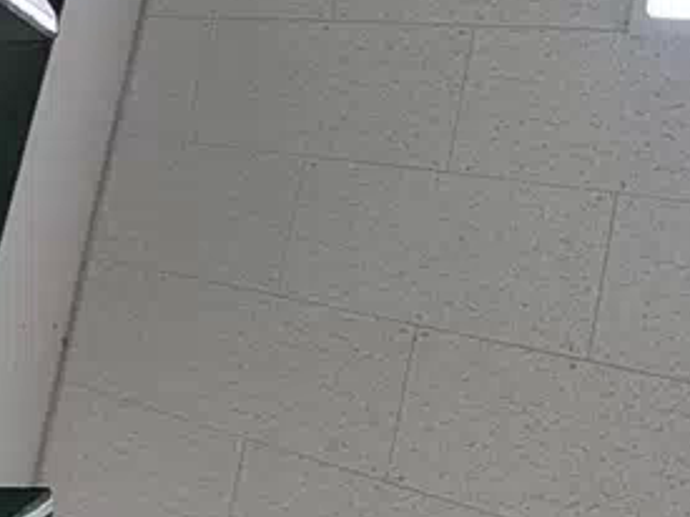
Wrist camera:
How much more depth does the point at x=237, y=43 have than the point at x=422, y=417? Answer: 215 mm
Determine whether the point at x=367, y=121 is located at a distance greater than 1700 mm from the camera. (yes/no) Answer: no
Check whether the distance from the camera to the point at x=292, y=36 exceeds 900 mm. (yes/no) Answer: yes
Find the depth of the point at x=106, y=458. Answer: 1170 mm
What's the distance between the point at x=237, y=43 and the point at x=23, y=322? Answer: 759 mm
